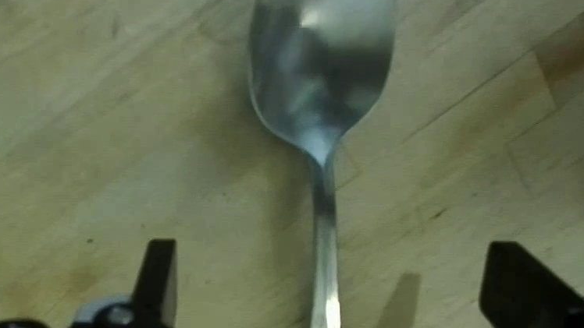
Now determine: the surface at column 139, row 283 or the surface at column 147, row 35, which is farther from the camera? The surface at column 147, row 35.
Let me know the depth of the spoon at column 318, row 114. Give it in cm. Close to 16.2 centimetres.
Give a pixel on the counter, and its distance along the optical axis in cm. column 29, row 174, 15.6 centimetres
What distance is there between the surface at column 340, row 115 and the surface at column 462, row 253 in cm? It comes to 7.8 centimetres.
